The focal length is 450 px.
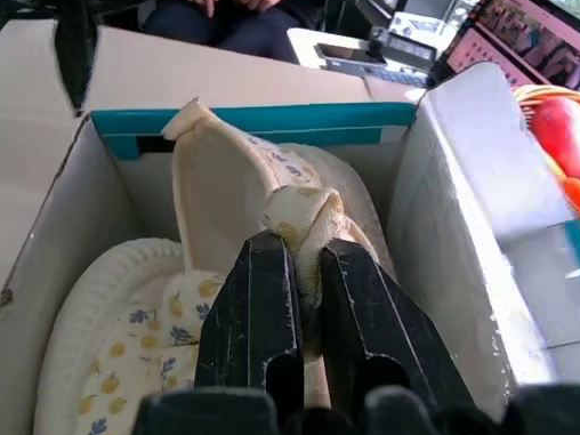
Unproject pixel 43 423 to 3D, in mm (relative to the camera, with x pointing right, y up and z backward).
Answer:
(-85, -71, -149)

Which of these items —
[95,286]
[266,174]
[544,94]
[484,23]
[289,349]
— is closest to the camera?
[289,349]

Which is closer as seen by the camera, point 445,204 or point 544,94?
point 445,204

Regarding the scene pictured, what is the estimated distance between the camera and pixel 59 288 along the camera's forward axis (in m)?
0.18

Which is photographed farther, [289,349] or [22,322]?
[22,322]

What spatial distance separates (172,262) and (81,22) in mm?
115

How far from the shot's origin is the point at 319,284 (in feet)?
0.28

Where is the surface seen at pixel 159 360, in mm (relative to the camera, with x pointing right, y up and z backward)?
(-47, -52, -160)

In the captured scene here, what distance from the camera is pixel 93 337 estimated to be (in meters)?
0.16

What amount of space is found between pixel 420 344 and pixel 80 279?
0.15m

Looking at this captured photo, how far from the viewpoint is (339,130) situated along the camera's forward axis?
222mm

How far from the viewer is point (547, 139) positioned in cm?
44.0

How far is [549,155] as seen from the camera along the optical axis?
432 mm

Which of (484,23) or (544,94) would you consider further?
(484,23)

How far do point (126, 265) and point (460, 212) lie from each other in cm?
13.4

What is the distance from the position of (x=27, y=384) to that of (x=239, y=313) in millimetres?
127

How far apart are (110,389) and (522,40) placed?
2.856 feet

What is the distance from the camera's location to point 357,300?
0.231 ft

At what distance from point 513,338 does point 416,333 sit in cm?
8.0

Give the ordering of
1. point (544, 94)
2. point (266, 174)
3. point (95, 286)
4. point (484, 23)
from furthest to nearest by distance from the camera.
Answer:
point (484, 23), point (544, 94), point (95, 286), point (266, 174)

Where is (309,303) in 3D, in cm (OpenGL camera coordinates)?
(0.4, -1.6, -8.6)

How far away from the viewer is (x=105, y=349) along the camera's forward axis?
16.3 cm

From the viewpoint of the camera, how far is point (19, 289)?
0.15m
